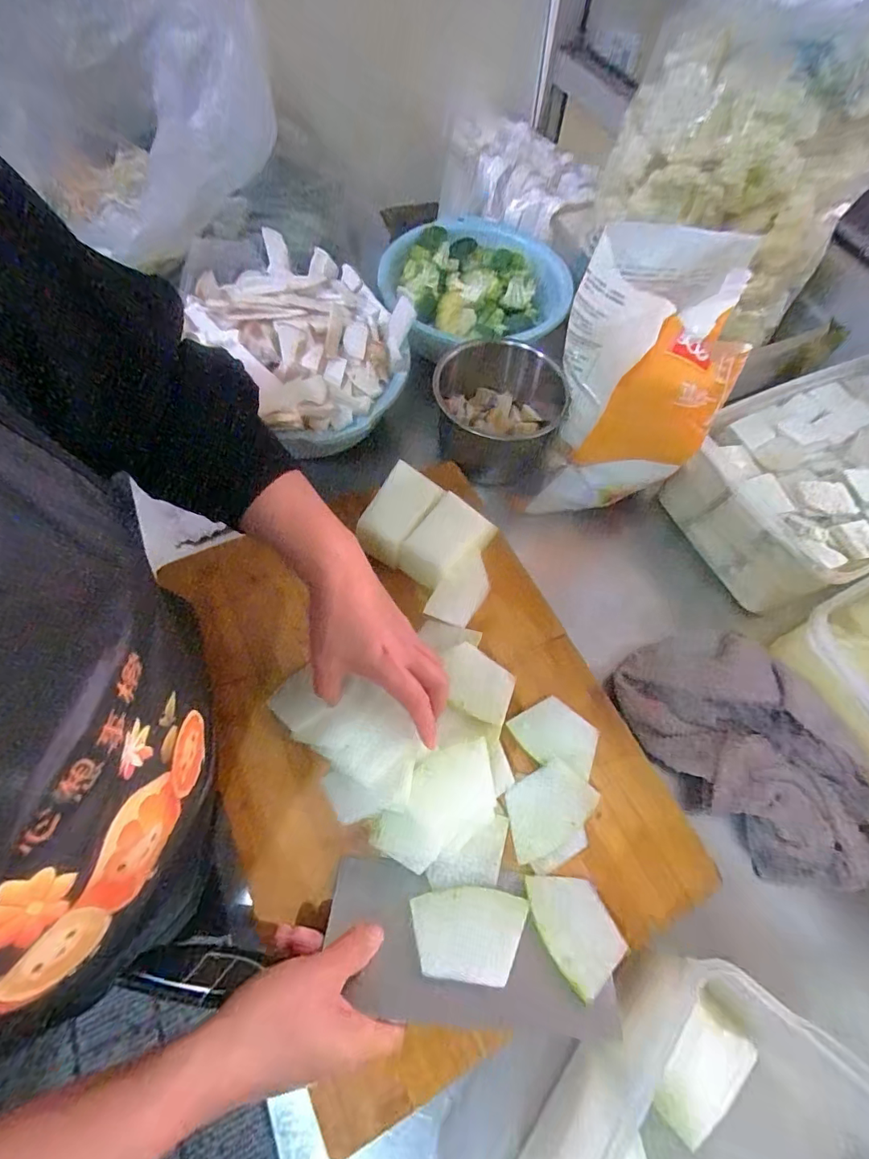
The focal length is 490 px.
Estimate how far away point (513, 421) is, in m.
0.49
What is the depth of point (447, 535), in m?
0.41
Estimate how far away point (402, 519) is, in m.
0.42
